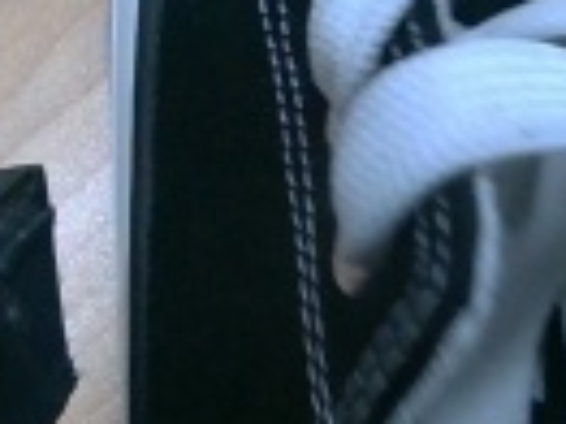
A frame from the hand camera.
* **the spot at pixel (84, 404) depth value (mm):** 145
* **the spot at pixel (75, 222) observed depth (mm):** 152
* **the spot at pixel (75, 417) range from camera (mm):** 145
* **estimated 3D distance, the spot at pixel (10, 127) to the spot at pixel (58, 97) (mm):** 9
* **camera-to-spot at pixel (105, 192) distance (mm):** 154
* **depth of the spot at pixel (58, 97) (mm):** 157
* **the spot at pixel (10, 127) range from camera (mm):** 156
